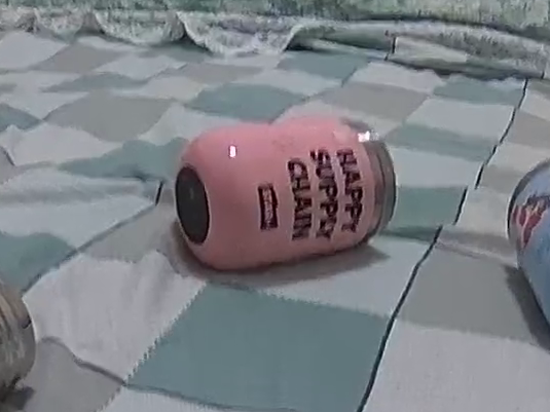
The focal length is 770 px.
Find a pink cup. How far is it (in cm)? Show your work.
Pixel: (286, 191)
Edge pixels: (177, 204), (394, 177)
Apparent size = √((394 - 177)² + (204 - 177)²) = 219 px
Actual size ≈ 12.6 cm
Distance from the camera = focal length × actual size / apparent size = 770 × 12.6 / 219 = 44.3 cm
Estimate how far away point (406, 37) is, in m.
0.941
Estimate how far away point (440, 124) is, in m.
0.726
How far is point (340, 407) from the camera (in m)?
0.313
